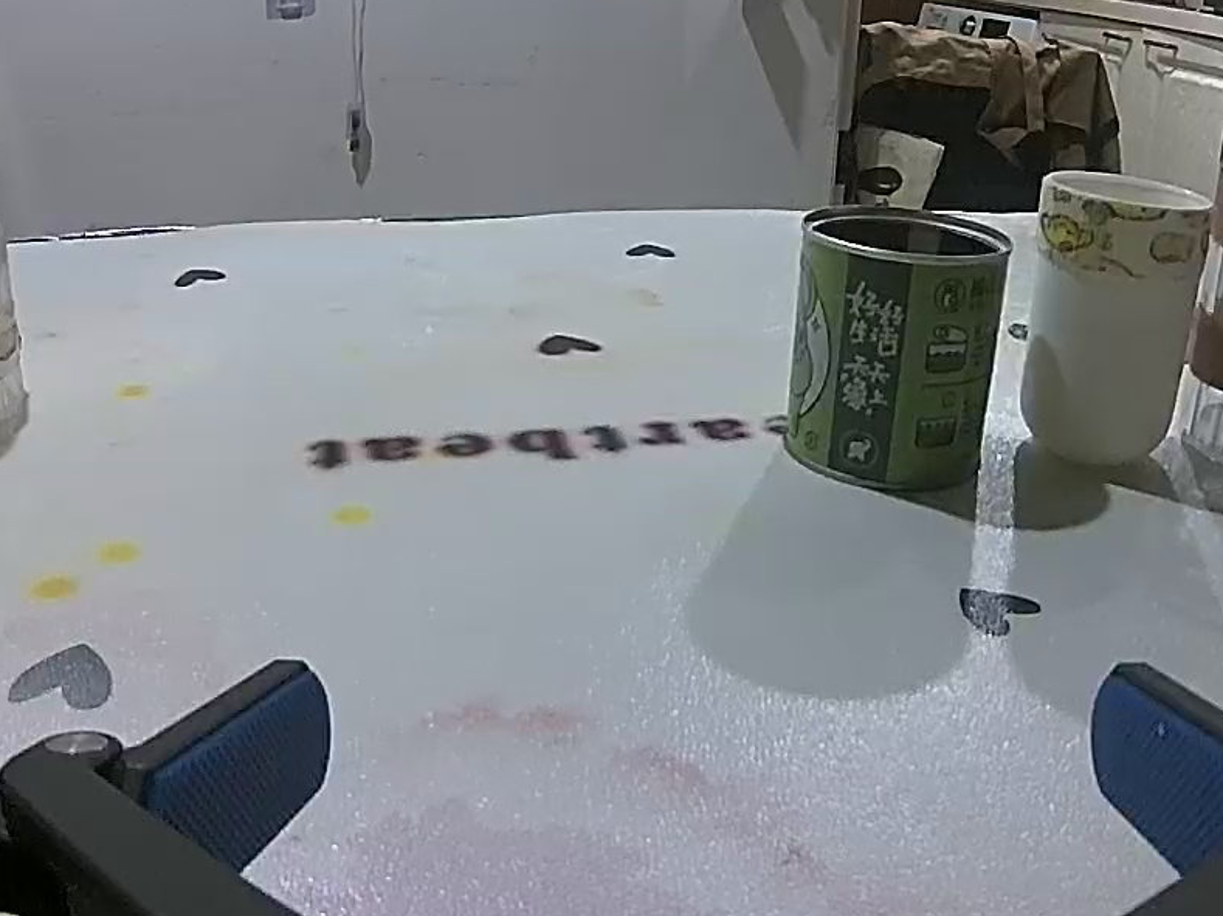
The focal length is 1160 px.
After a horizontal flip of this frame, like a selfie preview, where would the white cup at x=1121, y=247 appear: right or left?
left

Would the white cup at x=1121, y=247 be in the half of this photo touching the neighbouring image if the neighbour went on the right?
yes

